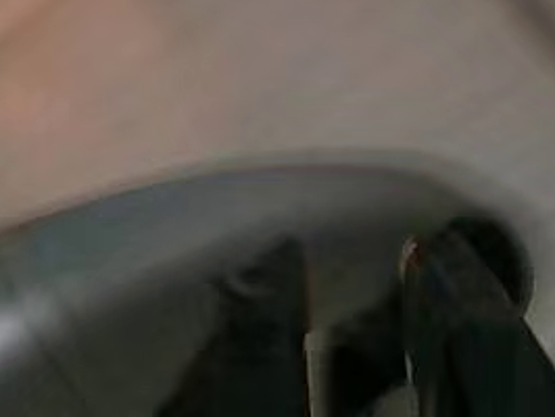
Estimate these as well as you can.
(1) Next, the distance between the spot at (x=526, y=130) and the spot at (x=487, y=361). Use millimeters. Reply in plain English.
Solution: I get 884 millimetres.
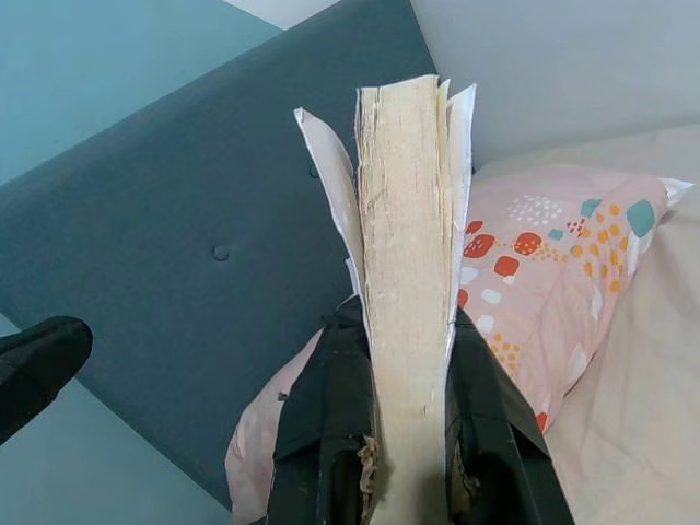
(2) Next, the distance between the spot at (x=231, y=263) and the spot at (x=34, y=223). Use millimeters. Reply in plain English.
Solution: I get 237 millimetres.
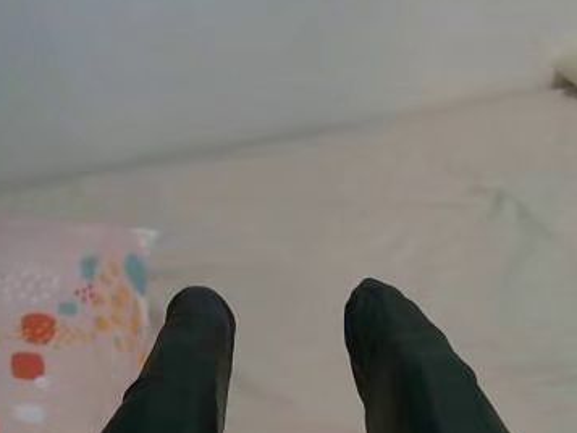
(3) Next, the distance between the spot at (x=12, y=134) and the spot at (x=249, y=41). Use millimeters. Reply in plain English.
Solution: I get 369 millimetres.
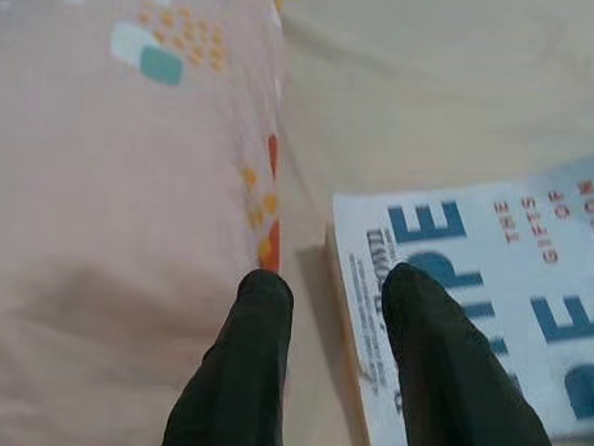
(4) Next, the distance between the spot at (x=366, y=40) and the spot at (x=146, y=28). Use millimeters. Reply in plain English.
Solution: I get 316 millimetres.
